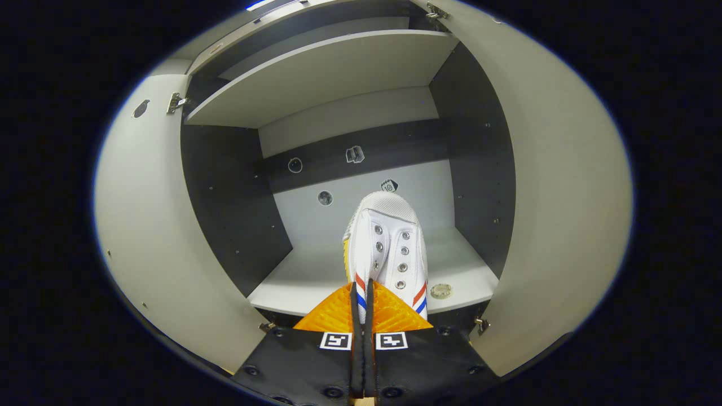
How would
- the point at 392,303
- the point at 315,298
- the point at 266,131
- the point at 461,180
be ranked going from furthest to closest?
the point at 266,131
the point at 461,180
the point at 315,298
the point at 392,303

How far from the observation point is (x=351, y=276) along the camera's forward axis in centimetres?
13.5

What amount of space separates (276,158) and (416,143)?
0.373 m

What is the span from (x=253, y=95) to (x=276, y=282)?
0.449m

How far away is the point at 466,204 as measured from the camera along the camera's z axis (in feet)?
1.171

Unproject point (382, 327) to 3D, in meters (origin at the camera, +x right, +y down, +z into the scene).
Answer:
(0.011, 0.075, 0.077)

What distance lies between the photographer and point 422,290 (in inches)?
5.44

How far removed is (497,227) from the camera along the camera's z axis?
0.230 meters

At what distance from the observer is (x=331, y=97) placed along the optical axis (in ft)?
1.182

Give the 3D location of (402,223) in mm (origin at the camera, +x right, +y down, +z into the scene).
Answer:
(38, 17, 164)

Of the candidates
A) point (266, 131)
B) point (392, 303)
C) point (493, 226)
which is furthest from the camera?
point (266, 131)

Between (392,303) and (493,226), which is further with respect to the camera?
(493,226)

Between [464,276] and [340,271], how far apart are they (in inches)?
10.10

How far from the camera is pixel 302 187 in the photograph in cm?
46.1

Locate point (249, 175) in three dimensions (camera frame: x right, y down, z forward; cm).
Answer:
(-28.4, -9.1, 38.3)

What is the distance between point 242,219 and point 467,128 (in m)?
0.512

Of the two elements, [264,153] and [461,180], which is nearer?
[461,180]

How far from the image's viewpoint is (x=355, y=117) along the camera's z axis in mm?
393

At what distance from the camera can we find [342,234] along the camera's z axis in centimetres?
49.4

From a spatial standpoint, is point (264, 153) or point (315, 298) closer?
point (315, 298)

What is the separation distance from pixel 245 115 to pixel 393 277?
449 mm

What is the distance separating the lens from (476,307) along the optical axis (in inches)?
9.64

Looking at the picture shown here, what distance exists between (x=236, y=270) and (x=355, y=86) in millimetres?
518
